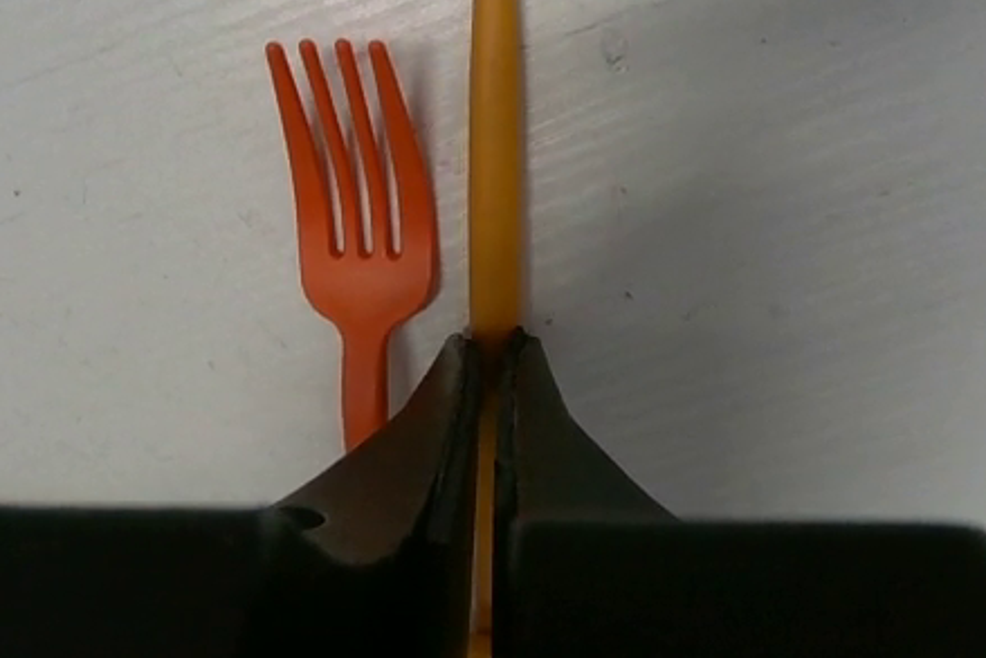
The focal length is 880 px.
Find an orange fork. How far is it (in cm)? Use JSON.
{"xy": [367, 281], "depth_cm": 14.5}
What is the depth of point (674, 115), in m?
0.14
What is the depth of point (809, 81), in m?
0.13
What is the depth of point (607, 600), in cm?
3.2
